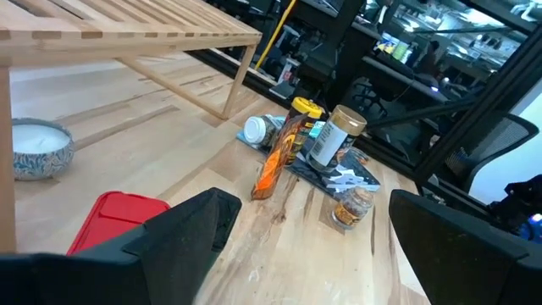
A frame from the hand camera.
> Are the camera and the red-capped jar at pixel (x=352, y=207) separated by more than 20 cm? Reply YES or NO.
YES
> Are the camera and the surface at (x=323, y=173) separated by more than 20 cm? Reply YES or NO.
YES
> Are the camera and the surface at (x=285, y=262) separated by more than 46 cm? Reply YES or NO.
NO
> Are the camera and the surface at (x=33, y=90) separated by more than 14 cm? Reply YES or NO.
YES
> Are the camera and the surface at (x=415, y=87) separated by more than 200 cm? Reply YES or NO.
NO
